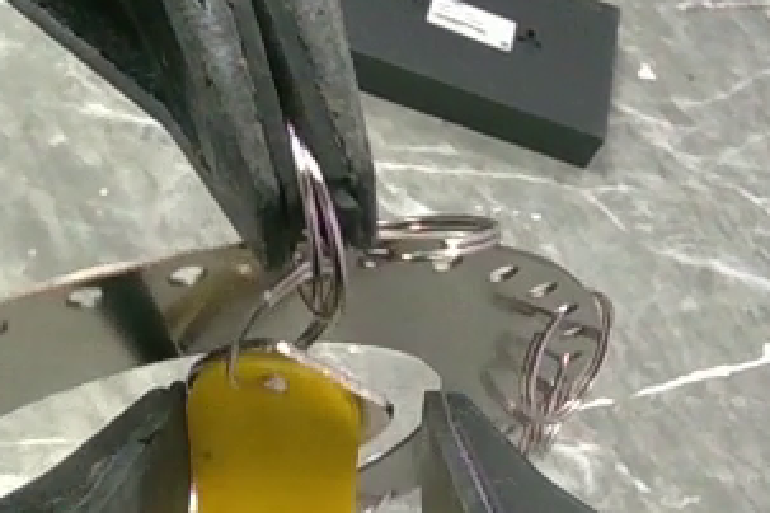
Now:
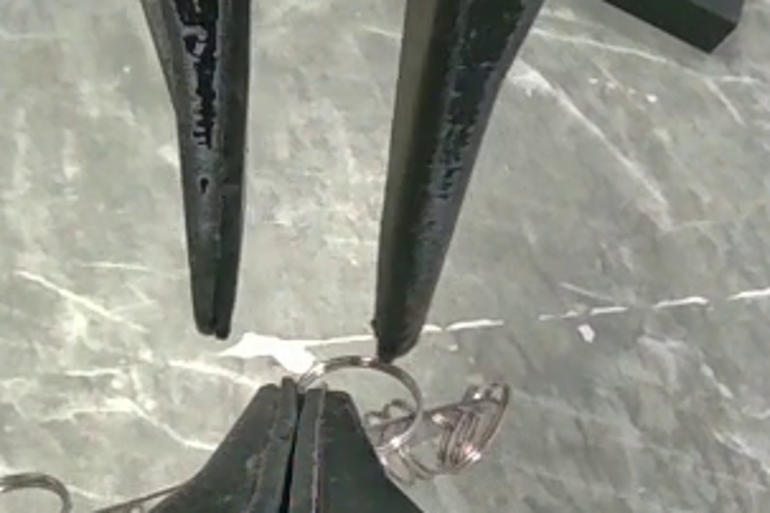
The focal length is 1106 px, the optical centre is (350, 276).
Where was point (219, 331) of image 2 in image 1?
moved
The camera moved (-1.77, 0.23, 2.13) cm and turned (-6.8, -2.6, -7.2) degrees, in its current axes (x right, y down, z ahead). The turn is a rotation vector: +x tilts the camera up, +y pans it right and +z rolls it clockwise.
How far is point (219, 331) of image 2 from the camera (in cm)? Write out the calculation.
In image 1: it moved, so can't triangulate
Depth by eye: about 15.1 cm
